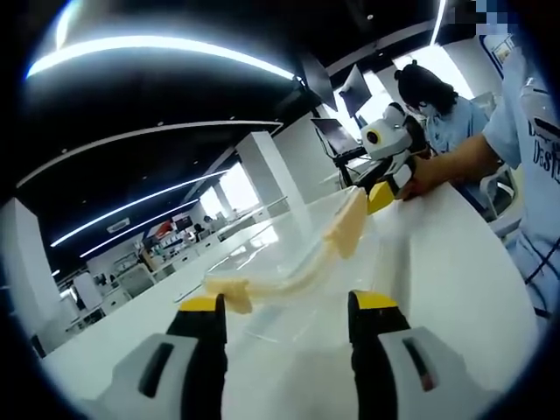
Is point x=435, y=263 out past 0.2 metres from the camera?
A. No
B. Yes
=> A
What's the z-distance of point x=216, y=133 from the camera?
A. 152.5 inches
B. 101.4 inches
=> A
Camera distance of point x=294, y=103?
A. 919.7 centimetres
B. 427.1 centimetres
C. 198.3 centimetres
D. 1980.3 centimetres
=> B
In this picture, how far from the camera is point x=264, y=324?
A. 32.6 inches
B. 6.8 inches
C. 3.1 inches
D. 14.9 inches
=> B
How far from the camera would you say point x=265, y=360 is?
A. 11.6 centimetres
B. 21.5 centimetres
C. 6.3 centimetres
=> A
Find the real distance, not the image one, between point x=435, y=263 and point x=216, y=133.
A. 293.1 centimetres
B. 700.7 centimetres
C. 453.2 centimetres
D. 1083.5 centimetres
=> C
